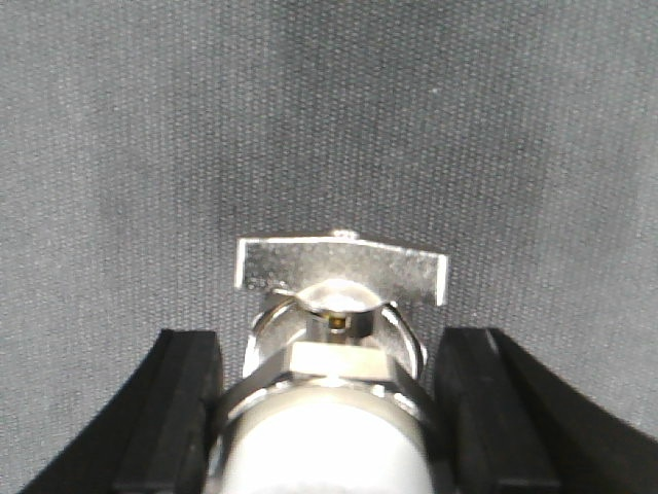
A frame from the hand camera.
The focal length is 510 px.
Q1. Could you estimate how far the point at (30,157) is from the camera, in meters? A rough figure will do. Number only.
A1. 0.14

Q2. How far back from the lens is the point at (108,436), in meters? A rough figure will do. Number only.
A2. 0.08

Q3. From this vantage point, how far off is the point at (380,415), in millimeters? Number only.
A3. 89

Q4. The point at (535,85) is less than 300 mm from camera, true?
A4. Yes.

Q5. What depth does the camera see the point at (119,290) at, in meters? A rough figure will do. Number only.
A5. 0.15

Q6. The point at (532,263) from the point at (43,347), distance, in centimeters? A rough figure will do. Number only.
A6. 14

